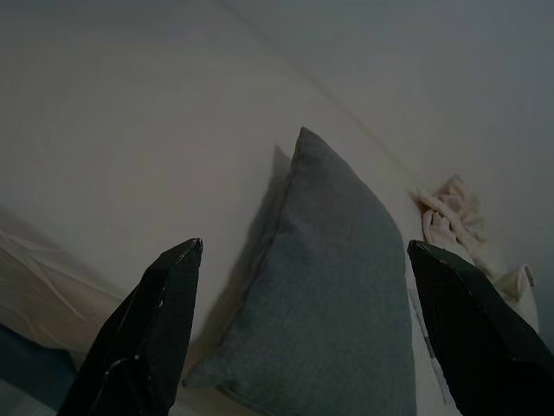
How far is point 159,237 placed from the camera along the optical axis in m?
0.388

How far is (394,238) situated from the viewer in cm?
51.6

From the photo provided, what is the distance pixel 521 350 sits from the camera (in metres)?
0.065

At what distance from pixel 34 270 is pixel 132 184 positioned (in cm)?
13.1

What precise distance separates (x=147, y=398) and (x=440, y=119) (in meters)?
0.984

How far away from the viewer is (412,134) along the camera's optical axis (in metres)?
0.947

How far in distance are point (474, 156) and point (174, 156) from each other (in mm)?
811

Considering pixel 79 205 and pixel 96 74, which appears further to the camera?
pixel 96 74

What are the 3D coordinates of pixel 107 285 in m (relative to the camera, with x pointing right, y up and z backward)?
(-0.166, -0.079, -0.344)

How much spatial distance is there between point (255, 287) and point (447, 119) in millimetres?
794

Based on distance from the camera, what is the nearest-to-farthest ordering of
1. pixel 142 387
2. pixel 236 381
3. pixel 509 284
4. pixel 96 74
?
pixel 142 387 < pixel 236 381 < pixel 96 74 < pixel 509 284

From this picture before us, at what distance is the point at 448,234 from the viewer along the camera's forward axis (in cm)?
83.7

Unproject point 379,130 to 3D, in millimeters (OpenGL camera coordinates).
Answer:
(283, 205, -966)

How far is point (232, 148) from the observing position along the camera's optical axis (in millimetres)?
550

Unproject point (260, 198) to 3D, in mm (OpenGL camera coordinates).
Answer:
(-25, 10, -517)

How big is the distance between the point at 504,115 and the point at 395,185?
1.035 ft

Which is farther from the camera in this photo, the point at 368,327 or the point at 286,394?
the point at 368,327

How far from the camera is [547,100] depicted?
0.826m

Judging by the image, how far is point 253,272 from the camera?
1.164ft

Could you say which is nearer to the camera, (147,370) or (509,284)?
(147,370)

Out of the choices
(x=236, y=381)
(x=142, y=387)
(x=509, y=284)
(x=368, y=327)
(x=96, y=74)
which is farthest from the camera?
(x=509, y=284)

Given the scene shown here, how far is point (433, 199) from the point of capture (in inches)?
36.63
